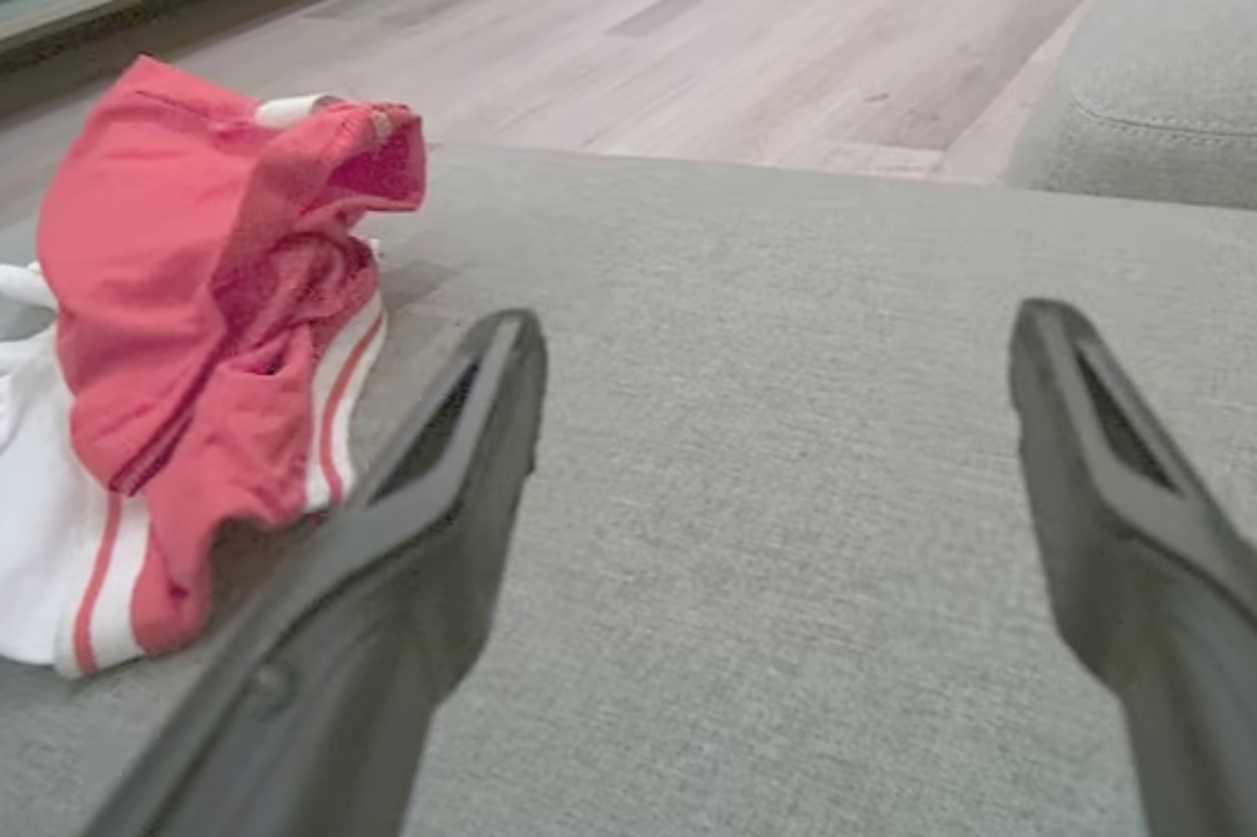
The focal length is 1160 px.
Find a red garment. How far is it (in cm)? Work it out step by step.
Location: (284, 305)
Edge pixels: (56, 325), (352, 399)
Apparent size = √((352 − 56)² + (399 − 325)²) = 305 px
Real size ≈ 7.9 cm
Depth = focal length × real size ÷ apparent size = 1160 × 7.9 ÷ 305 = 30.0 cm
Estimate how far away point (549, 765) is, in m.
0.212
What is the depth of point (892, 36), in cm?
169.3
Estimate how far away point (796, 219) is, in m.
0.408
